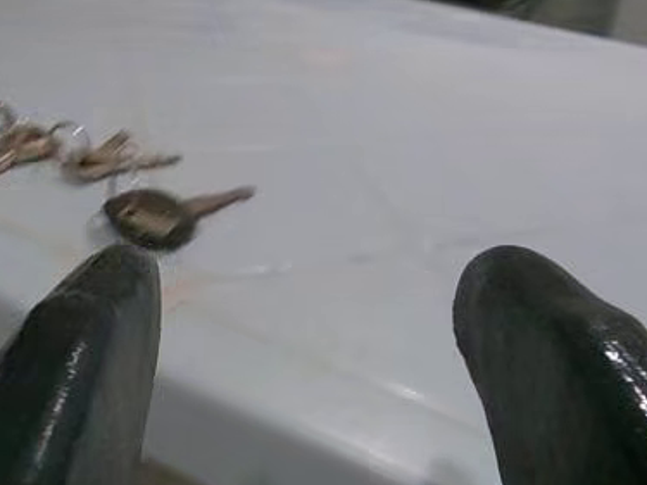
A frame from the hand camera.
**Question:** please estimate depth for the spot at (202,377)
**Answer:** Approximately 205 mm.

**Question:** For the spot at (214,301) and the spot at (639,390), how much farther from the camera is the first?
**Answer:** Approximately 171 mm.

**Question:** how far away is the spot at (356,9) from the camera in this shot
**Answer:** Approximately 786 mm.

